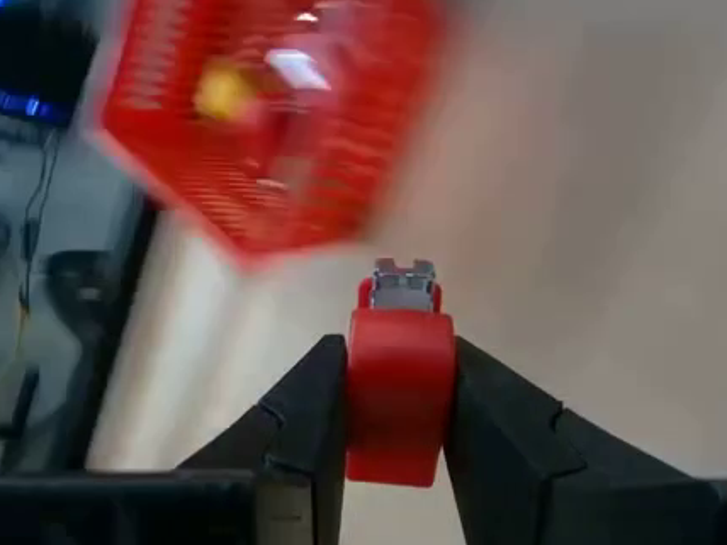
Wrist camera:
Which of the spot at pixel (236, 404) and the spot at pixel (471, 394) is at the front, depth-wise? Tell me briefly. It looks like the spot at pixel (471, 394) is nearer.
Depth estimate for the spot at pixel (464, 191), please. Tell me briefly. Roughly 0.191 m from the viewpoint.
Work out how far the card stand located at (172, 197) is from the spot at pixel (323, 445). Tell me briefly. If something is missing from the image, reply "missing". missing
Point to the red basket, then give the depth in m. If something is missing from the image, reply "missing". (279, 104), 0.250 m
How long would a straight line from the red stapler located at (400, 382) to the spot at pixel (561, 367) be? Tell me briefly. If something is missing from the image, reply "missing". Looks like 0.096 m.
